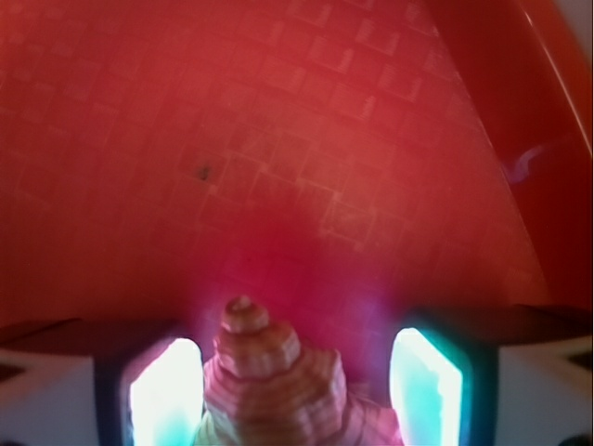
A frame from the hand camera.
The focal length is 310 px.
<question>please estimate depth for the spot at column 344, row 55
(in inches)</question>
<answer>3.9 inches</answer>
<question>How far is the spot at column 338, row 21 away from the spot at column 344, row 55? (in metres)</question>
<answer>0.012 metres</answer>
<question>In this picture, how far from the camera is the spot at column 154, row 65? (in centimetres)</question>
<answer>9.8 centimetres</answer>
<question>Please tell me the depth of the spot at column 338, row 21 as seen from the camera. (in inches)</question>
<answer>3.9 inches</answer>
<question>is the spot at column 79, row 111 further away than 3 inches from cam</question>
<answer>yes</answer>
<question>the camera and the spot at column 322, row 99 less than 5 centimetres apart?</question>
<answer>no</answer>
